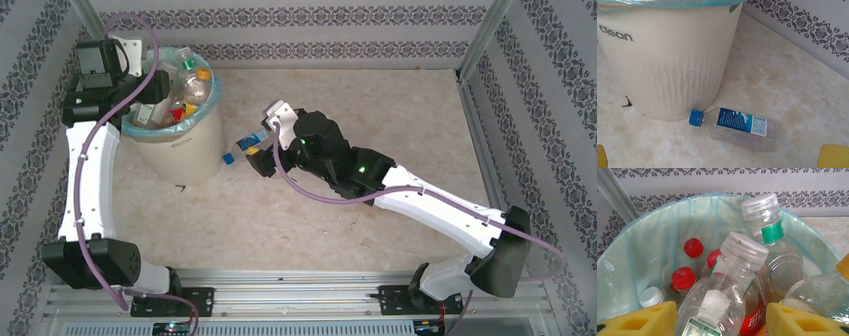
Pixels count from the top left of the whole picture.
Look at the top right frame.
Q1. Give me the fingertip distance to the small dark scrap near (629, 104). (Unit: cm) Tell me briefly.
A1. The small dark scrap near (629, 104) is located 40.8 cm from the end effector's fingertips.

